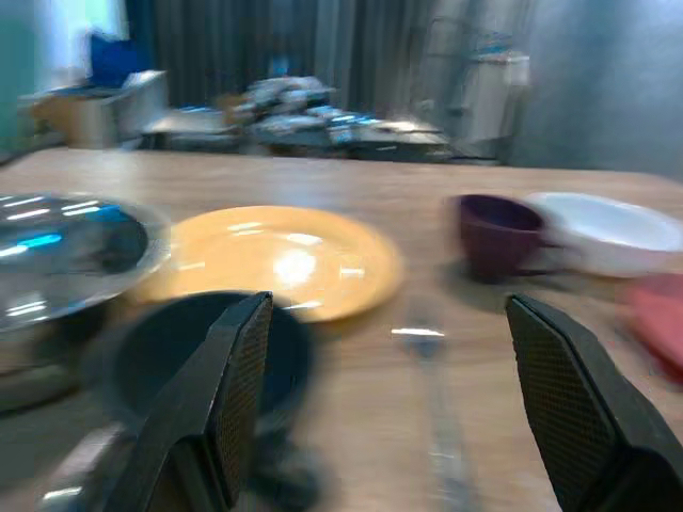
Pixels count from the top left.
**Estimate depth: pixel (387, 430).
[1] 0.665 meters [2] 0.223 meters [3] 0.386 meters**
[2]

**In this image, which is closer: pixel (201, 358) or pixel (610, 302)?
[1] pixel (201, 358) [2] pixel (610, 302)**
[1]

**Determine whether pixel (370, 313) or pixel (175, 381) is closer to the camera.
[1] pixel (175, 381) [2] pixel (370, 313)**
[1]

